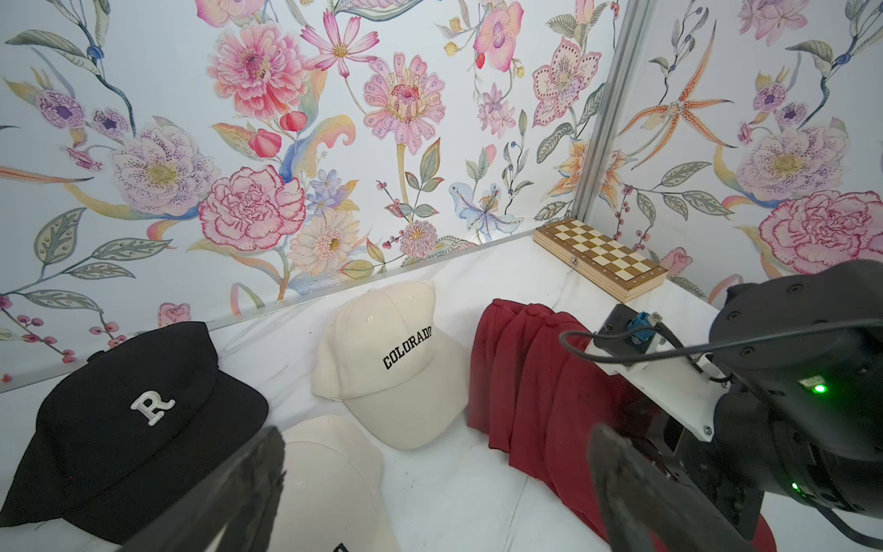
State whether the cream cap at (329, 478) appears left or right of the gripper. Tell me briefly. Pretty sure it's left.
For the gripper to line up with the cream cap at (329, 478), what vertical move in the gripper's own frame is needed, in millimeters? Tell me briefly. Go 172 mm down.
How far past the fingertips, in the pointing direction, is the cream cap at (329, 478), in millimeters? Tell me briefly. Around 93 mm to go.
